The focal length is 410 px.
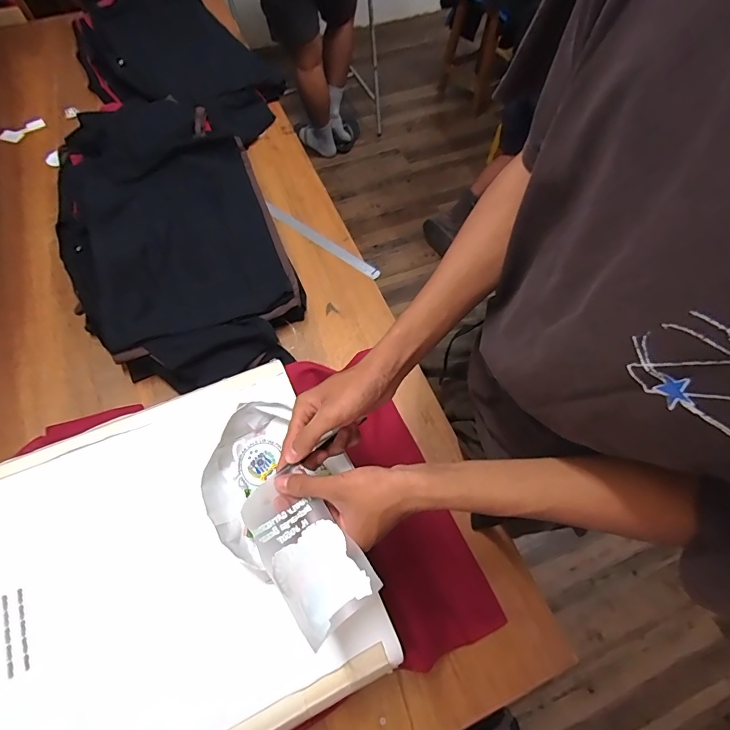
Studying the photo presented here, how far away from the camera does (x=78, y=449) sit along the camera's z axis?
1.716 feet

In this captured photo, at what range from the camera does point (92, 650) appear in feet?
1.458

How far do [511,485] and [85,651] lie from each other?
0.479 m

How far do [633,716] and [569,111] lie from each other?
5.313ft

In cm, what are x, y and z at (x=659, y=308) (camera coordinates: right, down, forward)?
(16.4, -3.1, 23.0)

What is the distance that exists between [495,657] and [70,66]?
5.398 feet

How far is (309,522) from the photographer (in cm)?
38.8

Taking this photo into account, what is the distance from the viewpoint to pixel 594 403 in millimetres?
291

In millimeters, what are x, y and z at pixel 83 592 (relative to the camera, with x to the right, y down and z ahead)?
(-318, 257, 467)

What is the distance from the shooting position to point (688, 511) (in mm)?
320

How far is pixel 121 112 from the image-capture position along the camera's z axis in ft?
3.101

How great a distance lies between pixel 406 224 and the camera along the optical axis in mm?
1956

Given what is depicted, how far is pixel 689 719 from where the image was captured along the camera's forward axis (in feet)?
3.845

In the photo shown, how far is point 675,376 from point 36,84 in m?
1.428

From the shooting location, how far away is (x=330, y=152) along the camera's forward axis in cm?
214.9

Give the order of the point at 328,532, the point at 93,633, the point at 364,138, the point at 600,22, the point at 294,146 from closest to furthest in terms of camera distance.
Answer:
1. the point at 600,22
2. the point at 328,532
3. the point at 93,633
4. the point at 294,146
5. the point at 364,138

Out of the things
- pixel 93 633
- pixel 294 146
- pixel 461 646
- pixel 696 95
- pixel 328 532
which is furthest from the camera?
pixel 294 146

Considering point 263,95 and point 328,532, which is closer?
point 328,532

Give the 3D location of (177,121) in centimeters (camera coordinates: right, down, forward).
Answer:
(-43.2, -56.2, 95.4)

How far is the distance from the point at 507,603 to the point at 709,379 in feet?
1.703

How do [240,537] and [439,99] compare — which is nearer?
[240,537]

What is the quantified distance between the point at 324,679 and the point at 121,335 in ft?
2.177

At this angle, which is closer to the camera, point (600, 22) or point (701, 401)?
point (701, 401)
